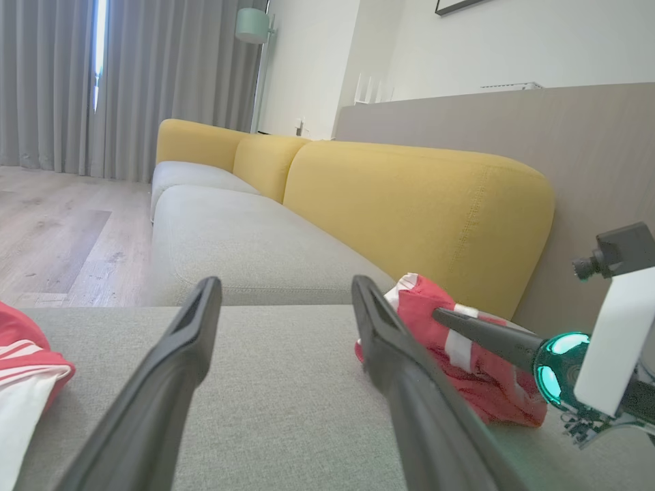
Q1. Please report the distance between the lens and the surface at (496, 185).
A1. 78.7 centimetres

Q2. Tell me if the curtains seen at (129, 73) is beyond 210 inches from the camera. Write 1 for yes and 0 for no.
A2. 0

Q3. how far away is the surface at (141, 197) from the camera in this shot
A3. 257.9 centimetres

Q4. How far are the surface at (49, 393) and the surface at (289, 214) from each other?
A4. 113.5 centimetres

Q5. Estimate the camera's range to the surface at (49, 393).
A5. 18.4 centimetres

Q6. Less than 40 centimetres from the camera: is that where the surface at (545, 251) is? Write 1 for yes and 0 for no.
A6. 0

